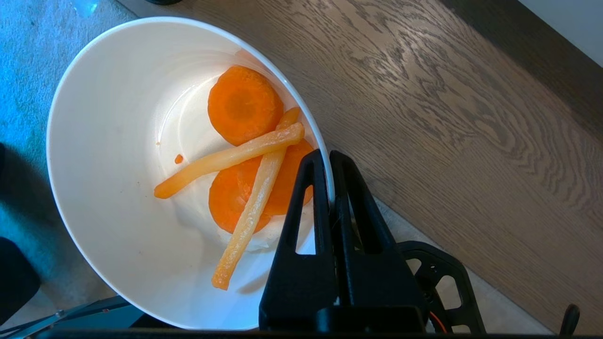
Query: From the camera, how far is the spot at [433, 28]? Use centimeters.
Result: 66.3 cm
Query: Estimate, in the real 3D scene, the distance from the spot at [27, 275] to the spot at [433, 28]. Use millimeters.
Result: 1495 mm
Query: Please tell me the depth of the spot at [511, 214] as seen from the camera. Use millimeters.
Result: 765 mm
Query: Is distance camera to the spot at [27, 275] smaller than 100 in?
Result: Yes
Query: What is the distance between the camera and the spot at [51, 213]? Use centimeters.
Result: 99.3 cm
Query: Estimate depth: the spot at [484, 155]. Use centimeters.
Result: 73.0 cm
